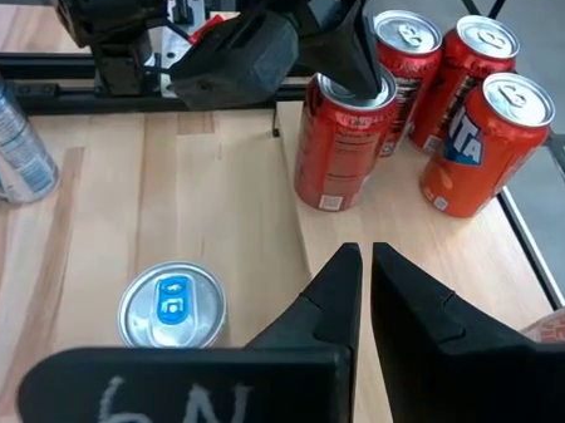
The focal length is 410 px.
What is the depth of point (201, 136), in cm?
43.4
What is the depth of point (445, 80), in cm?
34.0
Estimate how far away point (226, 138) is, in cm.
43.7
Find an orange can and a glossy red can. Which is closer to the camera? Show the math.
Orange can: pixel (499, 129), depth ≈ 28.2 cm
Glossy red can: pixel (408, 34), depth ≈ 31.3 cm
Comparison: 28.2 < 31.3
Answer: orange can
